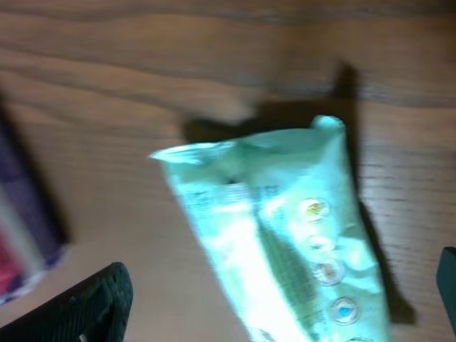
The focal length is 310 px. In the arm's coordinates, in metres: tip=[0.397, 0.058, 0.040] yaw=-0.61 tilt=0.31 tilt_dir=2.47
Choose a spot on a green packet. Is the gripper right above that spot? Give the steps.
Green packet: pixel (261, 185)
Where the gripper would land: (295, 235)
Offset right in the picture ≈ -0.013 m
Offset up in the picture ≈ 0.019 m
Picture right, in the arm's axes = (cos(yaw), sin(yaw)) = (cos(-0.61), sin(-0.61)) = (0.820, -0.573)
Picture up, in the arm's axes = (-sin(yaw), cos(yaw)) = (0.573, 0.820)
Move = offset right * picture right + offset up * picture up = -0.013 * (0.820, -0.573) + 0.019 * (0.573, 0.820) = (0.000, 0.023) m
New position = tip + move = (0.397, 0.058) + (0.000, 0.023) = (0.397, 0.081) m
Length of the move = sqrt(0.000^2 + 0.023^2) = 0.023 m
Lined up (within 0.02 m)? 0.023 >= 0.02, so no
